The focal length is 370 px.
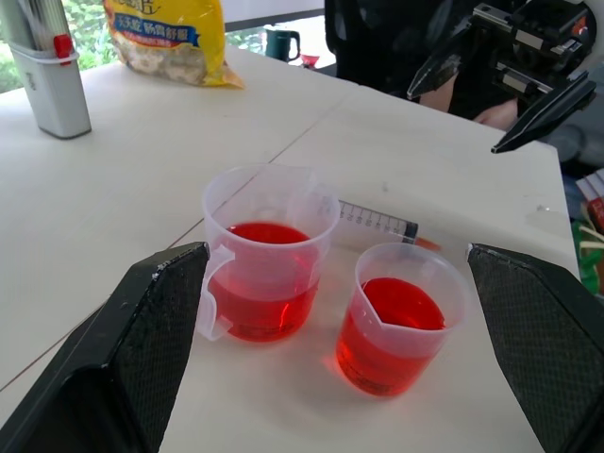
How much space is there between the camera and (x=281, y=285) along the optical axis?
0.246 meters

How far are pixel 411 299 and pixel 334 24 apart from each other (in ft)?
3.500

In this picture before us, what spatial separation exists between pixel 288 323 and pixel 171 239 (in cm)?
14.8

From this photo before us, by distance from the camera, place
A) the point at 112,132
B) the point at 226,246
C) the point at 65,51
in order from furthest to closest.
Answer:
1. the point at 112,132
2. the point at 65,51
3. the point at 226,246

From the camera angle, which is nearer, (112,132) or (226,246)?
(226,246)

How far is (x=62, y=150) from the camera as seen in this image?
0.429 m

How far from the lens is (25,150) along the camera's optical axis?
0.419 m

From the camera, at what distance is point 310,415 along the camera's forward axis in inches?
9.92

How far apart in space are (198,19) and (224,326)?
0.477m

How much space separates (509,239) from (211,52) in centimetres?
50.5

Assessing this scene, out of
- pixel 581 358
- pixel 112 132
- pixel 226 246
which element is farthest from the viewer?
pixel 112 132

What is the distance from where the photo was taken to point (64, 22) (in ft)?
1.267

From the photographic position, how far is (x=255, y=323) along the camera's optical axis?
0.872ft

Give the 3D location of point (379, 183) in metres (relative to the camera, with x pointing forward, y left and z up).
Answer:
(0.478, -0.100, 0.060)

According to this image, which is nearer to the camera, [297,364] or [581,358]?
[581,358]

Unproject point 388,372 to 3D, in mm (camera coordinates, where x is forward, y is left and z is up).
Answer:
(243, -56, -93)

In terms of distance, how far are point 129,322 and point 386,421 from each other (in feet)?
0.801

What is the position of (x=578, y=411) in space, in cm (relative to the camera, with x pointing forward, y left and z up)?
(6.2, -4.7, -3.1)

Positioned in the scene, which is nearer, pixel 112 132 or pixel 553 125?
pixel 553 125

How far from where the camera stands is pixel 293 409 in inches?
9.98

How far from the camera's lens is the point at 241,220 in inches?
11.93

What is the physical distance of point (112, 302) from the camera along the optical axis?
65 millimetres

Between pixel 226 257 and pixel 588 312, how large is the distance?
7.45 inches
